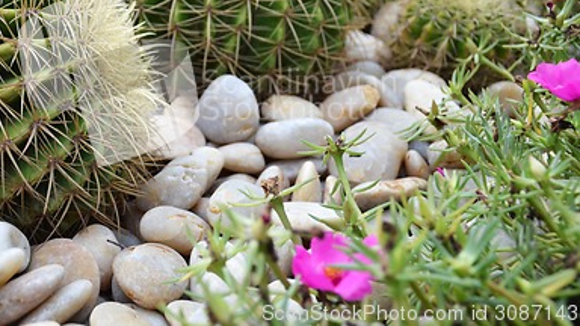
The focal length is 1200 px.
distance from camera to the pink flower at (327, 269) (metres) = 0.576
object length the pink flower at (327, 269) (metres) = 0.040
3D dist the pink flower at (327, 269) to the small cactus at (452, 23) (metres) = 0.429
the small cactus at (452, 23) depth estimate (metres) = 0.958
